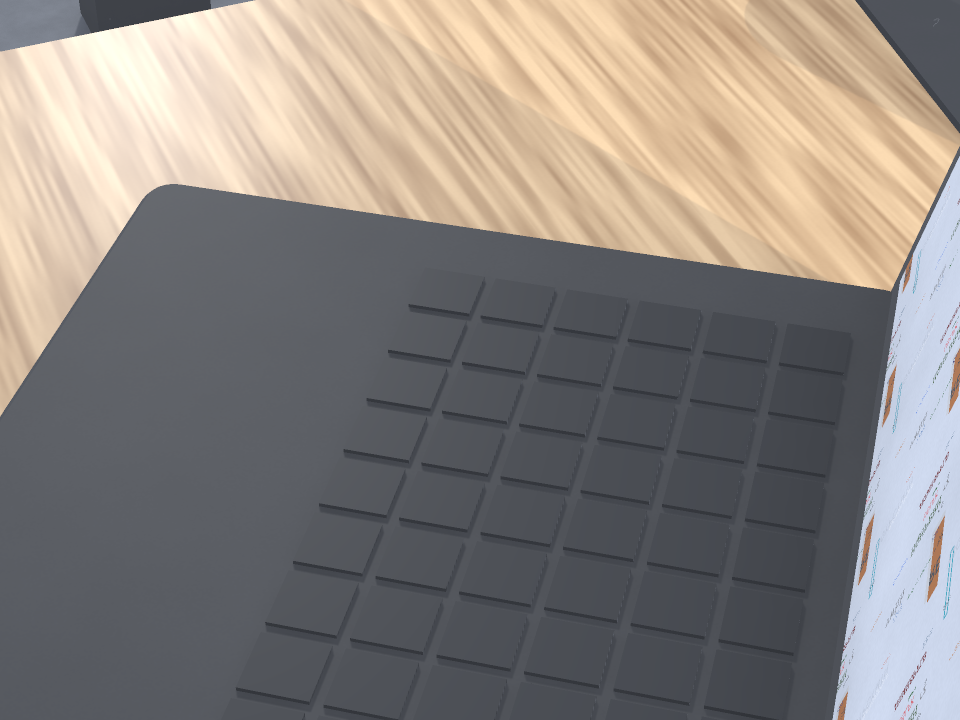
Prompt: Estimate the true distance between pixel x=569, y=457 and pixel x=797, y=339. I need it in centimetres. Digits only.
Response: 7.3

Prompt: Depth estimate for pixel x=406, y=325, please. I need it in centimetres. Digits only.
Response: 51.9

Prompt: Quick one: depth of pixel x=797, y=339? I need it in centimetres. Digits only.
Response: 51.5

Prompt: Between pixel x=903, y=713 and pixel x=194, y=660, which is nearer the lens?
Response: pixel x=903, y=713

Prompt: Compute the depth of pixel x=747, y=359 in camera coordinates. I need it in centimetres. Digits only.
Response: 51.0

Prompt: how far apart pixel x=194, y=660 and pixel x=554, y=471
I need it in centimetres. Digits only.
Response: 9.7

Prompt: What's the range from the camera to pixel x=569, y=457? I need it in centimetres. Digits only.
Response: 48.1

